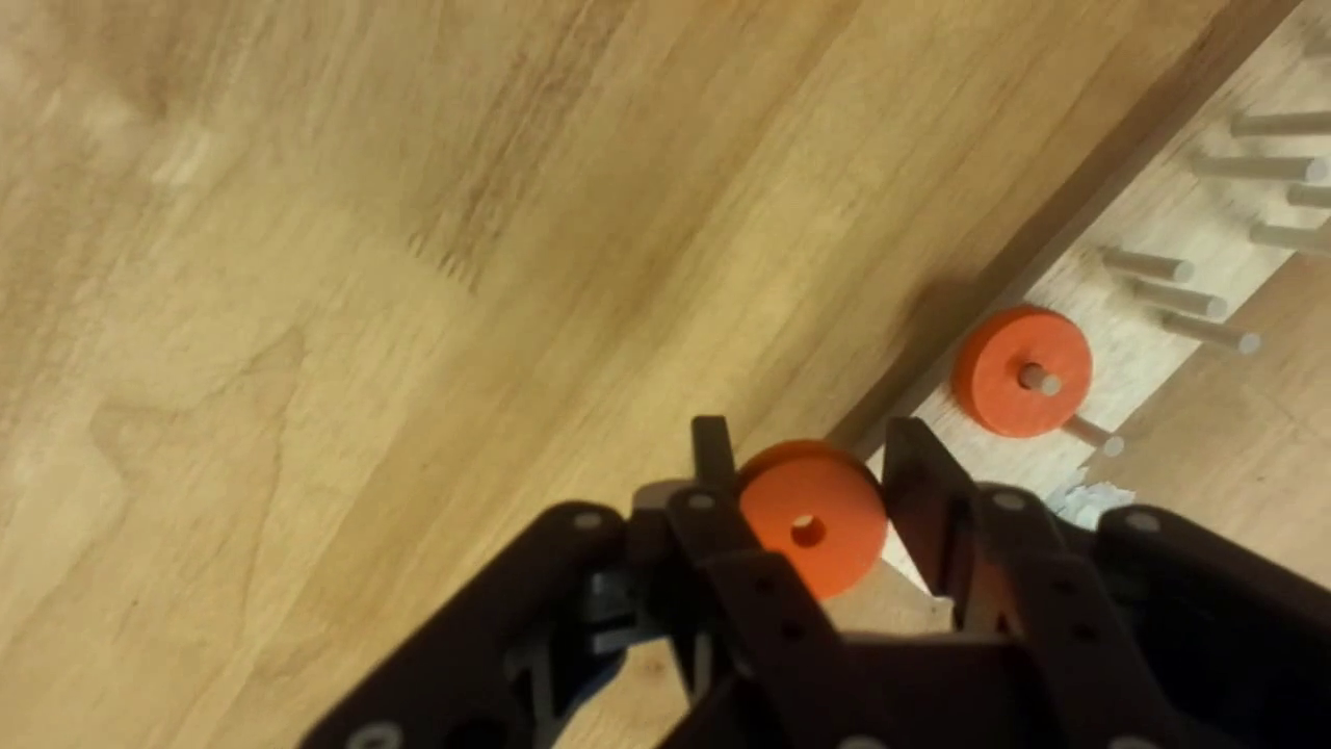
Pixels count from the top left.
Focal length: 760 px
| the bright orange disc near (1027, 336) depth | 21 cm |
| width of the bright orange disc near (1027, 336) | 4 cm |
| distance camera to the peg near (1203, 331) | 21 cm |
